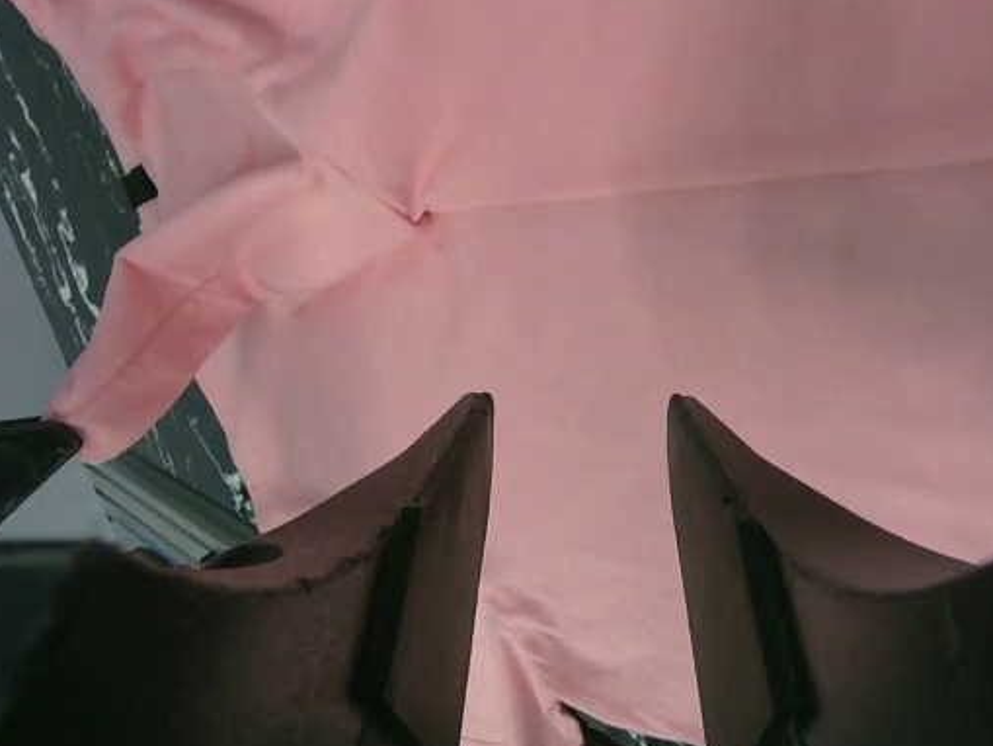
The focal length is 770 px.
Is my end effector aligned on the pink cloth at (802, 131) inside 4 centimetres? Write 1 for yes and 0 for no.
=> 0
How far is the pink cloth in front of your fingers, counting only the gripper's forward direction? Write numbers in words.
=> five centimetres
